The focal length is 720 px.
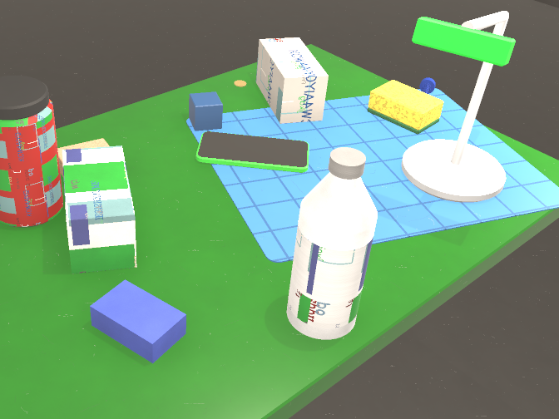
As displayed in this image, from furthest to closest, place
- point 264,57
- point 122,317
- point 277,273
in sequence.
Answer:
point 264,57 > point 277,273 > point 122,317

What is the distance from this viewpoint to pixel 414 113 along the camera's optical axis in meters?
1.008

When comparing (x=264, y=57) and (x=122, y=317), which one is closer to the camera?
(x=122, y=317)

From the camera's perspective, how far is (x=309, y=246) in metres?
0.634

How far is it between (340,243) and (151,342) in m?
0.186

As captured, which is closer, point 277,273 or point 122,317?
point 122,317

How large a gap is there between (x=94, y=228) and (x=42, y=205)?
10.2 centimetres

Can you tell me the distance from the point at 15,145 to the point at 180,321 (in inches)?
9.72

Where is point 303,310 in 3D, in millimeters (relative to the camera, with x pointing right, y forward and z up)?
(22, 675, -94)

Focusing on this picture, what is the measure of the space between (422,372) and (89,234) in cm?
116.9

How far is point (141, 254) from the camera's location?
76.1cm

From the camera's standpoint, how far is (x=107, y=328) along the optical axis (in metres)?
0.659

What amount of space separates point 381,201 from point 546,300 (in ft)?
4.033

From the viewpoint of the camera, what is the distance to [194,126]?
3.196 ft

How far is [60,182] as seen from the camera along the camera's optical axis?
78.8cm

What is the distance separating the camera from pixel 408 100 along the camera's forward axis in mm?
1027

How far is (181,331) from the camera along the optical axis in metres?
0.667

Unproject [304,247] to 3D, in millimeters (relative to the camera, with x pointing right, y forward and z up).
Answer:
(22, 639, -33)

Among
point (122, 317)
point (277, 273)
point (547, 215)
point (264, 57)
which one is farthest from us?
point (264, 57)

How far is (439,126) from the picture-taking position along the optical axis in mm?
1044

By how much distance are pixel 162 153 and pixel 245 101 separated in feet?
0.615

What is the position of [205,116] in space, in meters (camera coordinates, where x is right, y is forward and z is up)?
(-0.100, 0.966, 0.124)

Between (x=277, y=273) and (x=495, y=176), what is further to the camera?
(x=495, y=176)
